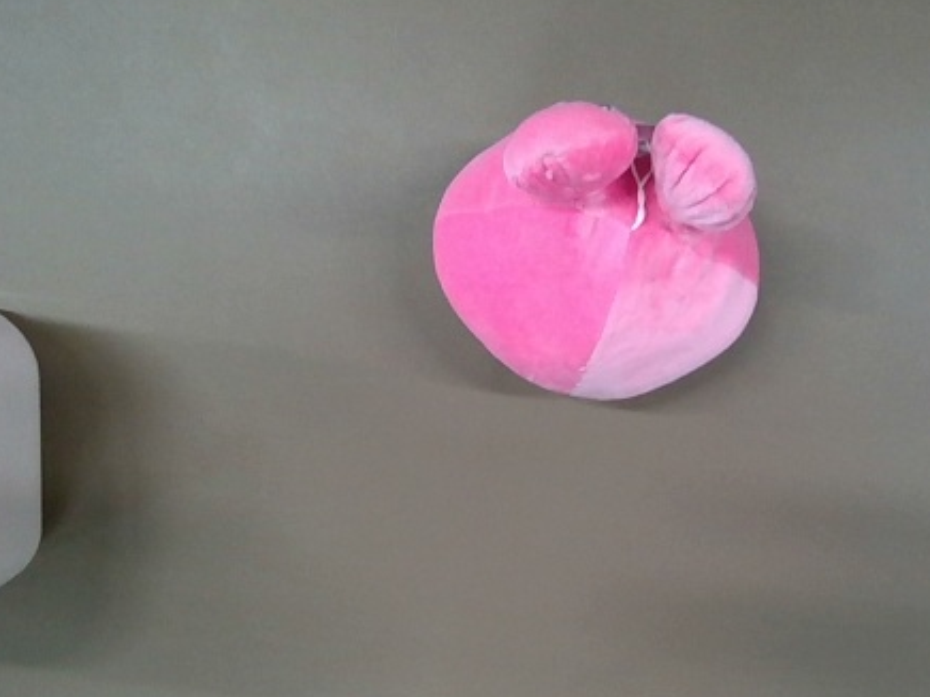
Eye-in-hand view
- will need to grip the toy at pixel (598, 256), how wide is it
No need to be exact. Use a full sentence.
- To fit around the toy at pixel (598, 256), the fingers should spread 18 cm.
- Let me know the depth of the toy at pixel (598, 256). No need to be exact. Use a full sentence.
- Judging by eye, the toy at pixel (598, 256) is 40 cm from the camera.
